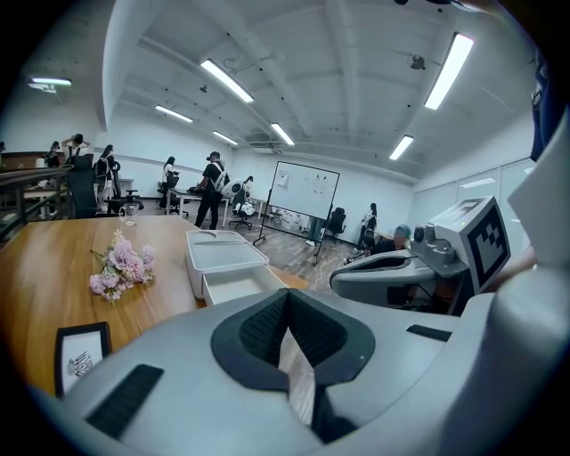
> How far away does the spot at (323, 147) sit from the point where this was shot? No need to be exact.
The camera is 4.6 m from the spot at (323, 147).
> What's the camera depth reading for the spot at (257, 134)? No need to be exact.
The depth is 5.0 m.
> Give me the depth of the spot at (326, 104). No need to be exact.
The depth is 2.9 m.
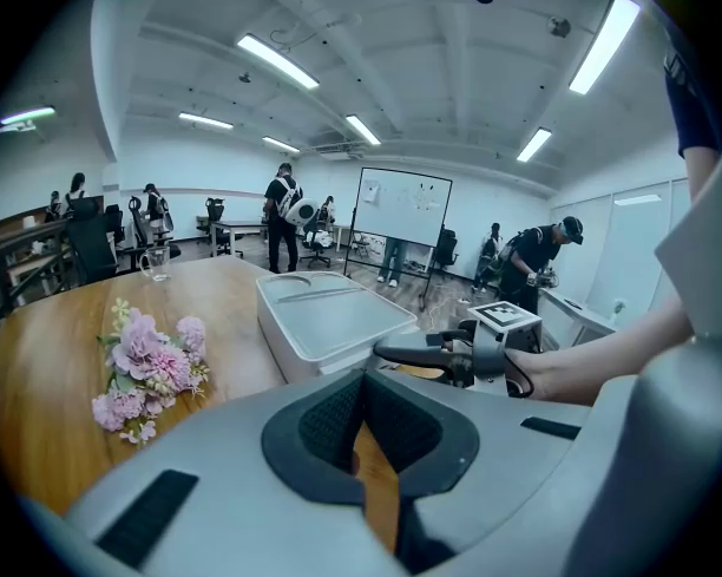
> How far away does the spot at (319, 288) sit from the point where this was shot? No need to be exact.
The camera is 0.3 m from the spot at (319, 288).
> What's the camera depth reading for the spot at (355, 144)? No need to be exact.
The depth is 4.4 m.
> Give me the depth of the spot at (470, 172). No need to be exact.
The depth is 3.7 m.
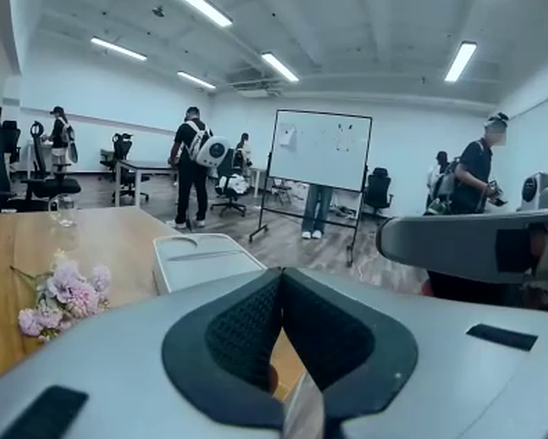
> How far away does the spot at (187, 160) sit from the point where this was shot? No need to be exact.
The camera is 2.7 m from the spot at (187, 160).
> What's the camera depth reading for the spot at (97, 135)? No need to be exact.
The depth is 3.9 m.
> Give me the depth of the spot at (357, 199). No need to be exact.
The depth is 4.5 m.
